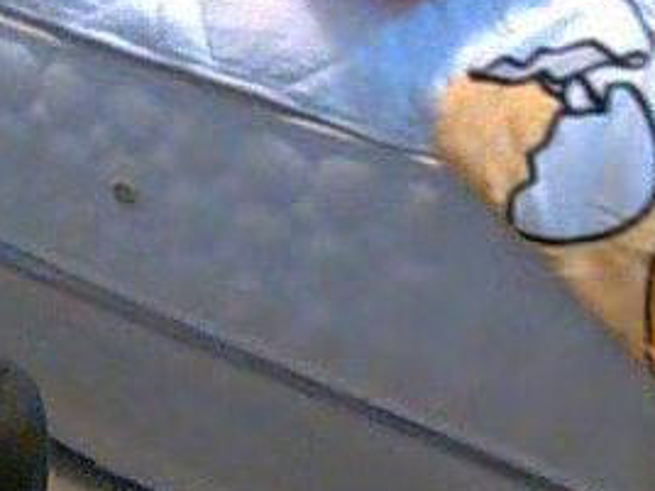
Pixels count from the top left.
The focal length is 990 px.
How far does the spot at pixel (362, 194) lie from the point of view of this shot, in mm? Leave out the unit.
743
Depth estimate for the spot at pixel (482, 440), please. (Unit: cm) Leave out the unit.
76.1
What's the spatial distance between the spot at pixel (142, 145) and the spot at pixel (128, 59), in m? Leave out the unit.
0.072
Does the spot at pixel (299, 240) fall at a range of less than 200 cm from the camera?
yes
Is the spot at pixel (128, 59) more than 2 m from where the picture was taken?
no
